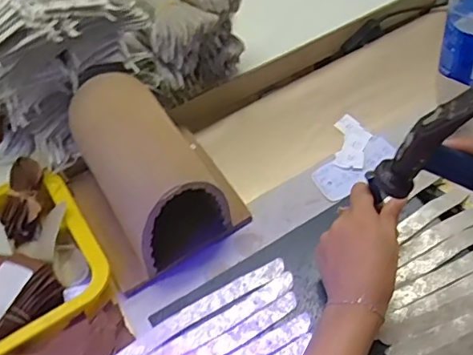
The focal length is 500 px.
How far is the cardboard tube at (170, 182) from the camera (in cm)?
56.0
